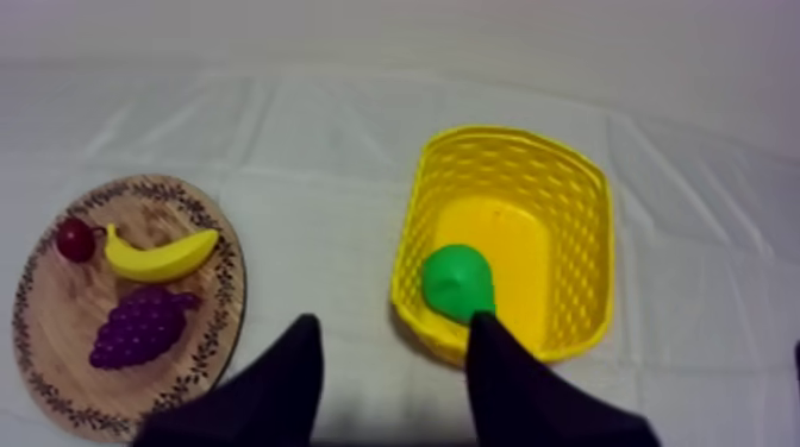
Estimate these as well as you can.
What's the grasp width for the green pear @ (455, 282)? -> 6.3cm
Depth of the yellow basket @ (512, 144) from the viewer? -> 42.6cm
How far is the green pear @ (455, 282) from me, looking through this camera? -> 38.5cm
